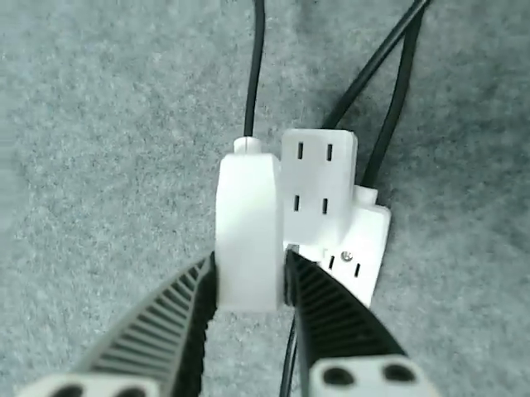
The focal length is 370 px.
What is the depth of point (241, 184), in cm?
12.9
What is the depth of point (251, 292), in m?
0.124
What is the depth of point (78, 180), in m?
0.279
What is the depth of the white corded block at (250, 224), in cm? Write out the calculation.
True span ≈ 2.2 cm
Endpoints: (215, 224), (281, 224)
Span in pixels = 281 - 215 = 66 px
Distance = focal length * true span / span in pixels = 370 * 2.2 / 66 = 12.3 cm
